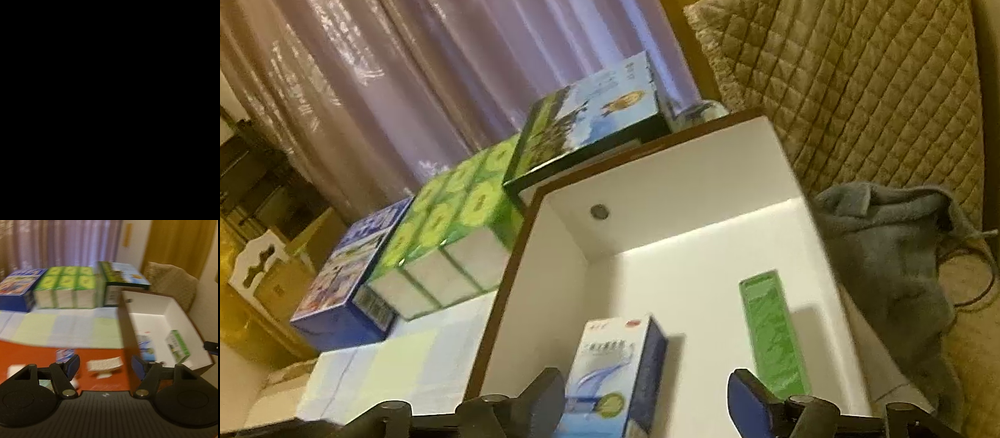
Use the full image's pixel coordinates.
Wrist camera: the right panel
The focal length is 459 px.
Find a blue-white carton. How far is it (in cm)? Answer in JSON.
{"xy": [612, 388], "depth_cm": 34.0}
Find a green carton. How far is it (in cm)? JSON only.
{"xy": [773, 330], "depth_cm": 29.6}
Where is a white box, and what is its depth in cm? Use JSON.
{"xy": [550, 273], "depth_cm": 43.9}
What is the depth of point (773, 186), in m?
0.451
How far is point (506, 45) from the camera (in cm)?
136.5
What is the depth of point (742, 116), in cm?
40.4
